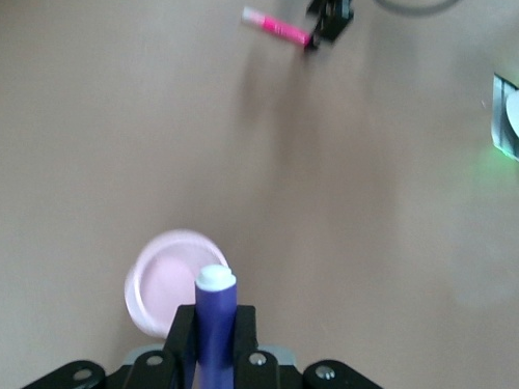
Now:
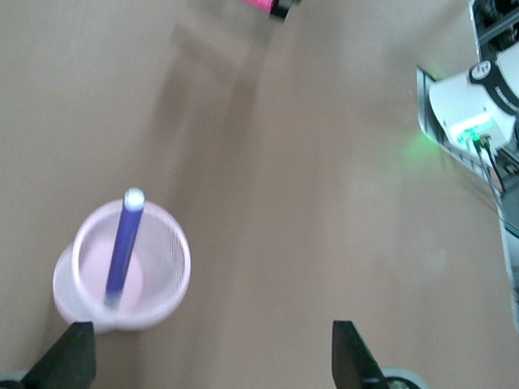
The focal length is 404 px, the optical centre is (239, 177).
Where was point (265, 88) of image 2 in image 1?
[320, 113]
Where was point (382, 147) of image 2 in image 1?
[445, 165]
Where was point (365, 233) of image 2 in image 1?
[420, 254]
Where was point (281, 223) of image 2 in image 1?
[331, 244]
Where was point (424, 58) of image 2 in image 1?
[503, 64]
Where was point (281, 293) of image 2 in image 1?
[327, 309]
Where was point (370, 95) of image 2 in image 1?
[434, 111]
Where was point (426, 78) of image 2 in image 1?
[505, 86]
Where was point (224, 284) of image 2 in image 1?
[272, 300]
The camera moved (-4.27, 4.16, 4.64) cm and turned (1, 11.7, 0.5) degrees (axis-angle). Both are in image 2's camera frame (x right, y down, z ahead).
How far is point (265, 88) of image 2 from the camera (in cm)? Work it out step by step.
Same point in image 1: (320, 113)
Lens distortion: small
Corrected for the turn = (320, 113) rotated by (-1, -11.7, -0.5) degrees = (236, 121)
Shift in y = 121 - 88 = 33 px
Pixels from centre = 121 - 177 = -56 px
Depth = (focal length × move down - pixels from centre × move ahead) / shift = (404 × 4.16 - (-56) × 4.64) / 33 = (1680.64 - (-259.84)) / 33 = 1940.48 / 33 = 58.8 cm
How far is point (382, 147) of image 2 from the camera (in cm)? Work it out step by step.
Same point in image 1: (445, 165)
Lens distortion: small
Corrected for the turn = (445, 165) rotated by (-1, -11.7, -0.5) degrees = (350, 171)
Shift in x = 350 - 382 = -32 px
Pixels from centre = 350 - 239 = 111 px
Depth = (focal length × move right - pixels from centre × move ahead) / shift = (404 × (-4.27) - 111 × 4.64) / (-32) = (-1725.08 - 515.04) / (-32) = -2240.12 / (-32) = 70.0 cm
